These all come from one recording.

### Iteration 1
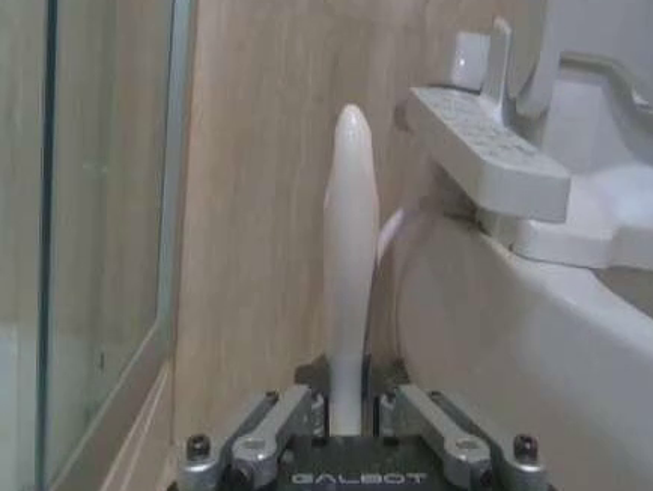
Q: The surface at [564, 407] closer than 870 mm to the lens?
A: yes
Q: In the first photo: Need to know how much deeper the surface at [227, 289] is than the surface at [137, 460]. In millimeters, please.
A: 128 mm
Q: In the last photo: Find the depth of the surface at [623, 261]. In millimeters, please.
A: 479 mm

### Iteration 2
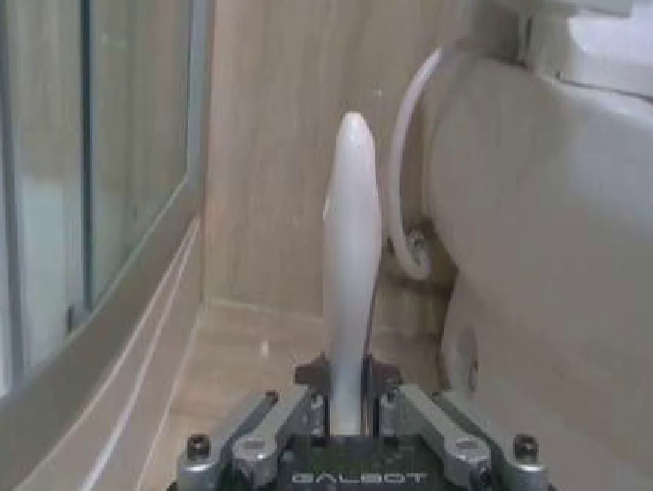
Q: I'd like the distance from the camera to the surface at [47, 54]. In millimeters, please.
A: 389 mm
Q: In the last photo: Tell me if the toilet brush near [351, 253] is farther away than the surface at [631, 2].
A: no
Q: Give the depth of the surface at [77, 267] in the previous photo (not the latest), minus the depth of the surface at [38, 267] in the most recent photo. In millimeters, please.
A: 130 mm
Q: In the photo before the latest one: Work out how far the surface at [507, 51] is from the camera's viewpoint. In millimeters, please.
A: 538 mm
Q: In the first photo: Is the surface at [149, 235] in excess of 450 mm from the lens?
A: yes
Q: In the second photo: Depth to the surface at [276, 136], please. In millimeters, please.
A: 822 mm
